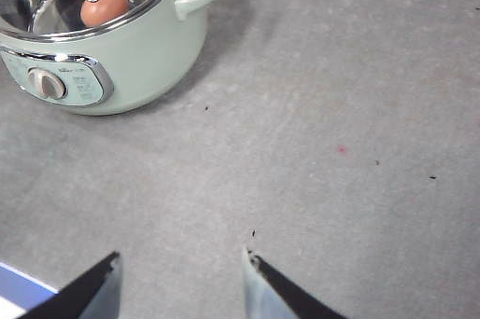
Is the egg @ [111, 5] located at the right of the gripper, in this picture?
No

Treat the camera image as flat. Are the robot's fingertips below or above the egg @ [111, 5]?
Below

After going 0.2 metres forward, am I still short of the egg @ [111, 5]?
Yes

